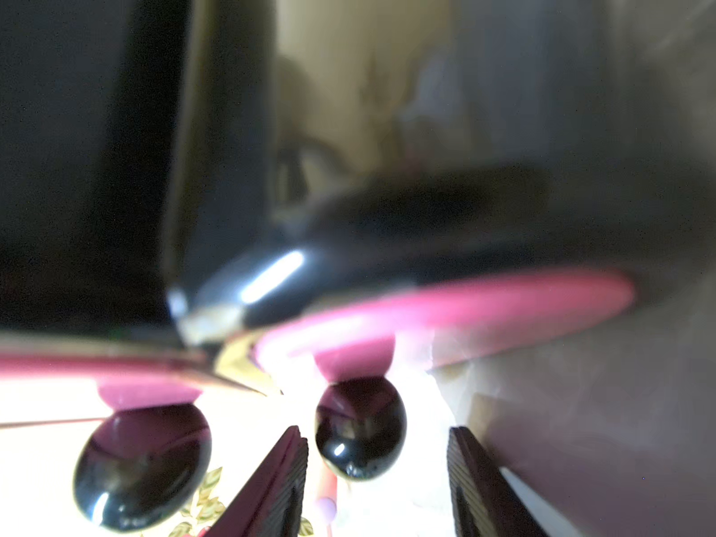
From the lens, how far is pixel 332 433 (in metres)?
0.092

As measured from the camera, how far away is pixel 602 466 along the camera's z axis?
2.14 inches

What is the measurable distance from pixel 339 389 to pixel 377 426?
0.016 meters

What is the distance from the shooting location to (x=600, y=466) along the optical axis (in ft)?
0.180

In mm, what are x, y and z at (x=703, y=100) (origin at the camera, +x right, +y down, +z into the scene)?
(48, -22, 40)

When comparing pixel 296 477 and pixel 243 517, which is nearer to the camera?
pixel 243 517

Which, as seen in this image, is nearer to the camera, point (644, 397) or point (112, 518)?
point (644, 397)

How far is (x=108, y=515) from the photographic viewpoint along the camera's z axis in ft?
0.252

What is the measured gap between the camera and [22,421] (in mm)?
80

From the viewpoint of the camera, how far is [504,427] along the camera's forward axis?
0.080 m

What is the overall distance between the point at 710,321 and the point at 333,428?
0.282ft

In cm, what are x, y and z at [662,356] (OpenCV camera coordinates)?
(4.8, 1.3, 4.5)

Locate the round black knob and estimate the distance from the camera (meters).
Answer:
[360, 427], 0.090 meters

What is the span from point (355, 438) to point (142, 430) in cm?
5.7

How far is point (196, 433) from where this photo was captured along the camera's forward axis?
88 mm

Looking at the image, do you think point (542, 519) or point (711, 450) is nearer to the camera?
point (711, 450)

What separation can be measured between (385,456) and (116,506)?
7.0cm

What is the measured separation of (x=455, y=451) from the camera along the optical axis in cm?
8.5
